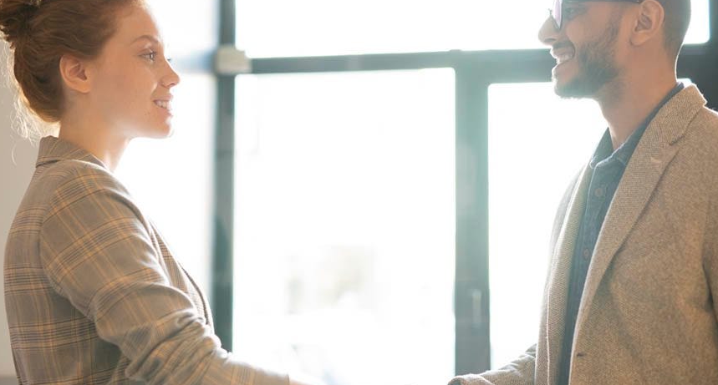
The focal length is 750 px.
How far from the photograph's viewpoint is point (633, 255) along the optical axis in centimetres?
129

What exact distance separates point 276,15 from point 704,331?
2.36m

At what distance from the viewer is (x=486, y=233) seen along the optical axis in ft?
9.48

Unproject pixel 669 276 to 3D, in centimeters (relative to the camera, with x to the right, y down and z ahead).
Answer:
(51, 14, 123)

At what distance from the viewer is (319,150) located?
10.2 ft

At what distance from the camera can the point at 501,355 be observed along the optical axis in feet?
9.47

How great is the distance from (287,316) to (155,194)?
833 millimetres

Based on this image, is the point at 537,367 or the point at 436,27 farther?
the point at 436,27

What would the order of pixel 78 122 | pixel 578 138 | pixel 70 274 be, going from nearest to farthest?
pixel 70 274
pixel 78 122
pixel 578 138

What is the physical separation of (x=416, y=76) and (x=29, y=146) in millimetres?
1437

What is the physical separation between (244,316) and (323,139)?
0.81m

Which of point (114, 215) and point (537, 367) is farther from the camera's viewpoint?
point (537, 367)

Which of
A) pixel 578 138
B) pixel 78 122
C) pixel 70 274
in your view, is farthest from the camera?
pixel 578 138

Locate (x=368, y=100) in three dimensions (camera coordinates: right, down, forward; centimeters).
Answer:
(4, -37, 306)

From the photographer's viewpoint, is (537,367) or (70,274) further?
(537,367)

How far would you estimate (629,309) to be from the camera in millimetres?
1274

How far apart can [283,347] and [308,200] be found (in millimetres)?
613

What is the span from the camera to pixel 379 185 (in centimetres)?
304

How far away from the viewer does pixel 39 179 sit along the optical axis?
51.8 inches

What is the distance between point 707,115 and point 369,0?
1978 mm

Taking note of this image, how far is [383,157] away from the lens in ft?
9.97

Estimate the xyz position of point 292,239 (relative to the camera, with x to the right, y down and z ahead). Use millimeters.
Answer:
(-271, 193, 3114)

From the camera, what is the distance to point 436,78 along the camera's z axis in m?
2.98
